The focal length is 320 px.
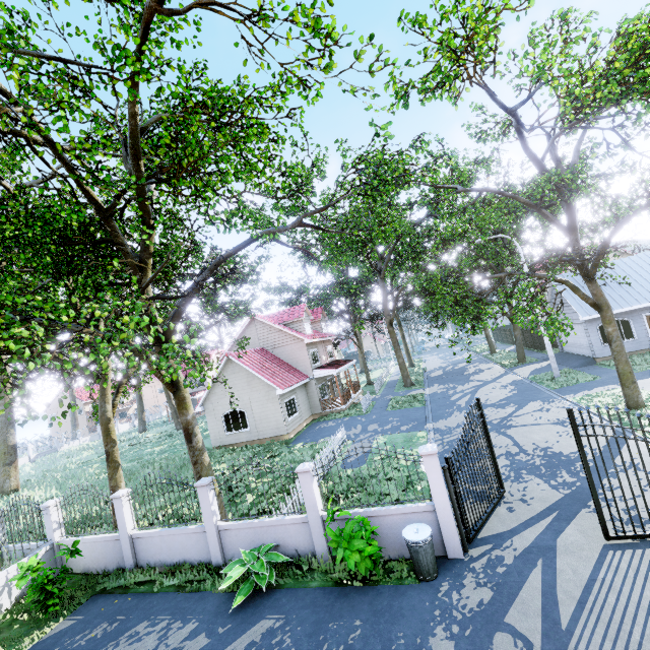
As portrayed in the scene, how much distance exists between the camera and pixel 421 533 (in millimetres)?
7305

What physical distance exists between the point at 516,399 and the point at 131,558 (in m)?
19.5

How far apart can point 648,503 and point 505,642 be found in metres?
5.50

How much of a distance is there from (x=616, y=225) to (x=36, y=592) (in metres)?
21.8

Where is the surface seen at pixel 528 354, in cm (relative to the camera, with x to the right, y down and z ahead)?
(2007, 295, 3203)

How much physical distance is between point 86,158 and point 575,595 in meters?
14.3

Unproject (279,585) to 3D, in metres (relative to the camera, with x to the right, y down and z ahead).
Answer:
(-1.15, 6.61, 8.25)

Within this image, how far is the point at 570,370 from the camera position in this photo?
71.6ft

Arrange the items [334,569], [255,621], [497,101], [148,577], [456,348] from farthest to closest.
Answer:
[456,348] > [148,577] > [497,101] > [334,569] > [255,621]

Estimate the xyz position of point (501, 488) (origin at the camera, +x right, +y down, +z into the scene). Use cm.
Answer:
(527, 487, 972)

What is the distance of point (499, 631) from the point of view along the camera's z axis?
18.6 feet

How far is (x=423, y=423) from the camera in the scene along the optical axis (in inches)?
739

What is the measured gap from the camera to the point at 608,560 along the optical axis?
657 centimetres

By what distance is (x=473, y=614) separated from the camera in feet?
20.0

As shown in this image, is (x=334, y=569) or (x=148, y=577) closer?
(x=334, y=569)

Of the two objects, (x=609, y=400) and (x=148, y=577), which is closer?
(x=148, y=577)

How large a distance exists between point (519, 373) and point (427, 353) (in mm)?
35460

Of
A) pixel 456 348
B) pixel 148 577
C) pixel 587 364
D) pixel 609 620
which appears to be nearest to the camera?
pixel 609 620

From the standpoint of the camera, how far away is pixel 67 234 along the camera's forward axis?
11.6 meters

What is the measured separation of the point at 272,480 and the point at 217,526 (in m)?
5.94

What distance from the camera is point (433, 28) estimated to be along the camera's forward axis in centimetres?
609

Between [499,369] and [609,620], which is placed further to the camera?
[499,369]

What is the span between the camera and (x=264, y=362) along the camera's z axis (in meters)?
24.4
